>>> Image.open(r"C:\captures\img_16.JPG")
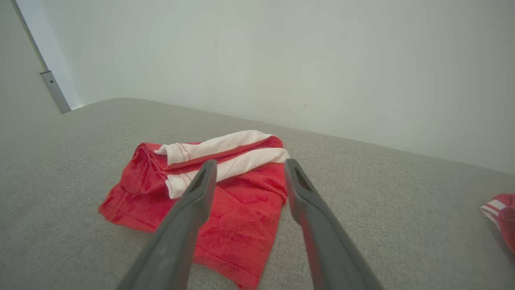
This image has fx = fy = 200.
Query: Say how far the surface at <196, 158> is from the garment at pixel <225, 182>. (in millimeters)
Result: 44 millimetres
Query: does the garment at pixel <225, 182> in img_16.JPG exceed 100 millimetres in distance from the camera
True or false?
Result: true
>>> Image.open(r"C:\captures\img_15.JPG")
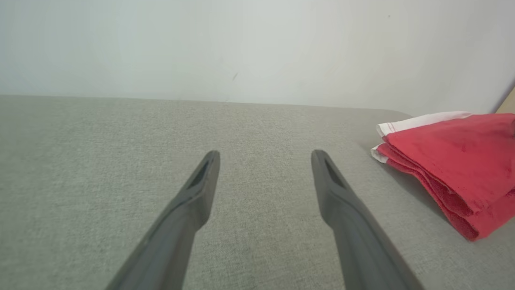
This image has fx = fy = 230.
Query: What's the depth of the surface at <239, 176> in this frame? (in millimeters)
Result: 225 millimetres
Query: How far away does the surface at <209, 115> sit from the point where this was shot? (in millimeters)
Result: 337 millimetres
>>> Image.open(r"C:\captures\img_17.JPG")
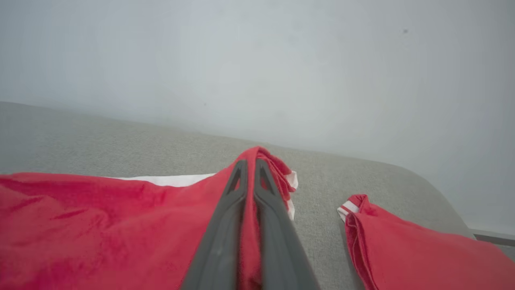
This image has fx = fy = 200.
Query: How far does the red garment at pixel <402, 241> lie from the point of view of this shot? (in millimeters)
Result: 201 millimetres
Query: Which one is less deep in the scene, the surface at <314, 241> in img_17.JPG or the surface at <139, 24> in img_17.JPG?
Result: the surface at <314, 241> in img_17.JPG
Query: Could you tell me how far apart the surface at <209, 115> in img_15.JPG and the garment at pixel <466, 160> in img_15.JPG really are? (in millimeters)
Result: 338 millimetres
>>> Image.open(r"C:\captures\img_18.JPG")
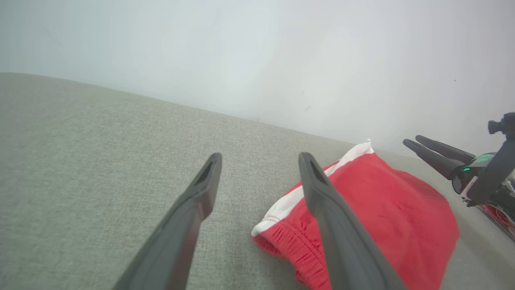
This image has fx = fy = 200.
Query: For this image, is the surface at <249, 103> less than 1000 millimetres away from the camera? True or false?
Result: true
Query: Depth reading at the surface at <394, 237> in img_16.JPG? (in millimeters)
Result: 203 millimetres
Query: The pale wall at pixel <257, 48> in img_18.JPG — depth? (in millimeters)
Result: 424 millimetres
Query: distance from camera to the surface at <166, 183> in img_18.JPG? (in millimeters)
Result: 184 millimetres
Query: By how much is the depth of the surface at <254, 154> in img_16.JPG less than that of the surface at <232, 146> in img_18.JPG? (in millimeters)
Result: 43 millimetres
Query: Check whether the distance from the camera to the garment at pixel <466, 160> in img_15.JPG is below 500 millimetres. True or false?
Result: true
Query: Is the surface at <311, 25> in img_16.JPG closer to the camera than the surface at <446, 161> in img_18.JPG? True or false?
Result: false
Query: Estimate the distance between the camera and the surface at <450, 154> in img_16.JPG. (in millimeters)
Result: 440 millimetres
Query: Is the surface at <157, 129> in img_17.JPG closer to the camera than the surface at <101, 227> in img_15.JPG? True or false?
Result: false
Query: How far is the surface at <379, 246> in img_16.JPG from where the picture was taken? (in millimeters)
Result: 195 millimetres
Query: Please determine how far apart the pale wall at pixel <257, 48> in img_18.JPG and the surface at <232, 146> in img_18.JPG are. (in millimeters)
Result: 278 millimetres
